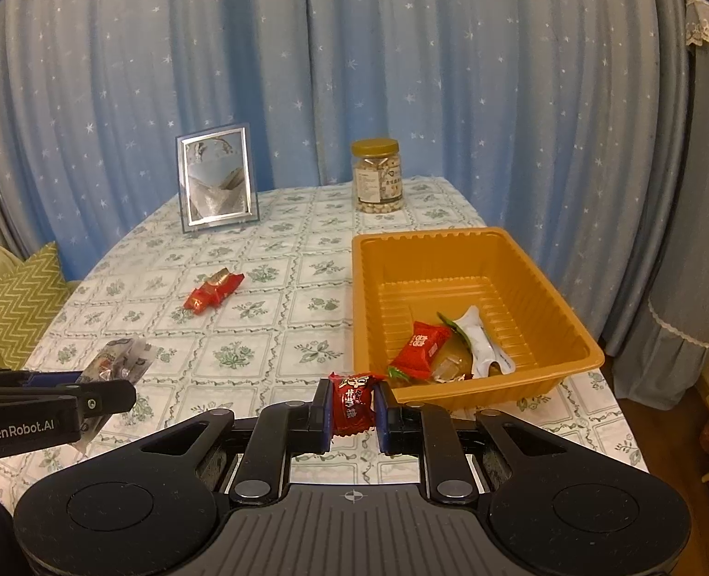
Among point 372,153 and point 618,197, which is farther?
point 618,197

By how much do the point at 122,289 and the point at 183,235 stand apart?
7.89 inches

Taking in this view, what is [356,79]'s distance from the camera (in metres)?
0.799

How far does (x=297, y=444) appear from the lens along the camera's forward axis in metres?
0.085

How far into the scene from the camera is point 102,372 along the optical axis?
159mm

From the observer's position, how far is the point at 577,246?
110.4cm

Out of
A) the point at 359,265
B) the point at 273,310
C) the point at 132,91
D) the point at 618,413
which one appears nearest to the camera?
the point at 618,413

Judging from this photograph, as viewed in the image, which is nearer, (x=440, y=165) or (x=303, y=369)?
(x=303, y=369)

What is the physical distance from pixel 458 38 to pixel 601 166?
2.121ft

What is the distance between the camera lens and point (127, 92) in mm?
723

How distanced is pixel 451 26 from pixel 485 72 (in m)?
0.164

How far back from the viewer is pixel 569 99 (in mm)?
765

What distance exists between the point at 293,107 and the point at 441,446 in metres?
0.874

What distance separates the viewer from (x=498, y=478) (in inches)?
2.51

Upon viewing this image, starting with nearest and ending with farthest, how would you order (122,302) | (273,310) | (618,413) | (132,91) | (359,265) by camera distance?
(618,413), (359,265), (273,310), (122,302), (132,91)

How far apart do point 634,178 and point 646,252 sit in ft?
0.925

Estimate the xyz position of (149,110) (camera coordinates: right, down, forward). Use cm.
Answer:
(-57.9, -51.6, 76.7)

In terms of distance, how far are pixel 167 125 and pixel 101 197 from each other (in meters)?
0.343

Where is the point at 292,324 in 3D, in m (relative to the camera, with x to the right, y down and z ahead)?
(-0.075, 0.044, 0.414)

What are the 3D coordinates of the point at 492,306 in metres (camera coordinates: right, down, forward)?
(0.173, 0.022, 0.410)

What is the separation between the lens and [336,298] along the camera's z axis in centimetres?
45.0

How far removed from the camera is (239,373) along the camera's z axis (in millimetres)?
350

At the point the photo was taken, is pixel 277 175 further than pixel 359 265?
Yes
